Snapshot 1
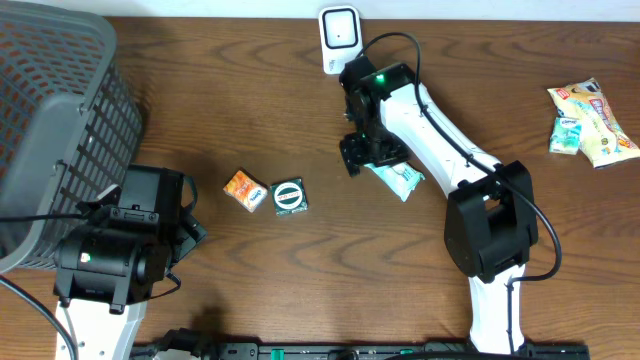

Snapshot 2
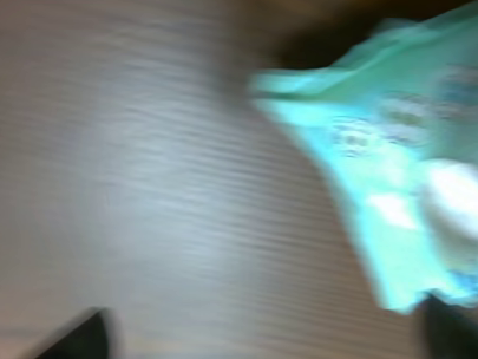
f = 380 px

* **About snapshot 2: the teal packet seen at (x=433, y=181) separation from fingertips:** 74mm.
